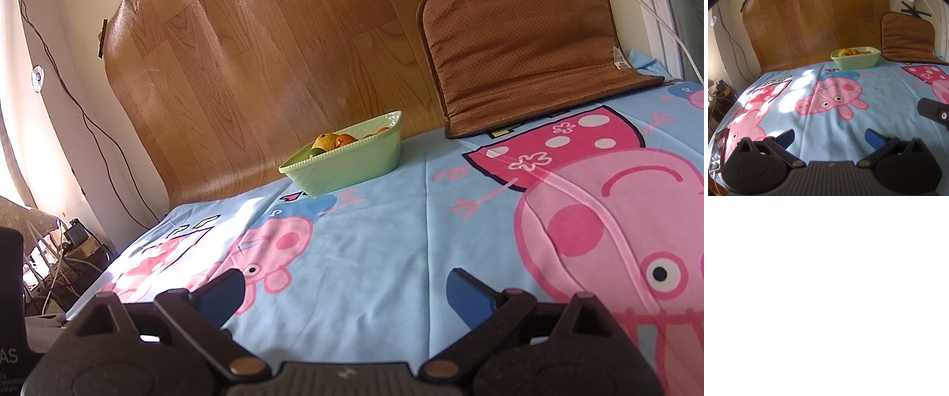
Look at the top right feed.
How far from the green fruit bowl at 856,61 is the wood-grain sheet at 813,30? 0.290 m
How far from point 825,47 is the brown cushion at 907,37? 0.432 m
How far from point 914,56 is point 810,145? 0.563 m
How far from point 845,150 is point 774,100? 0.256 m
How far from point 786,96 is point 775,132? 0.128 m
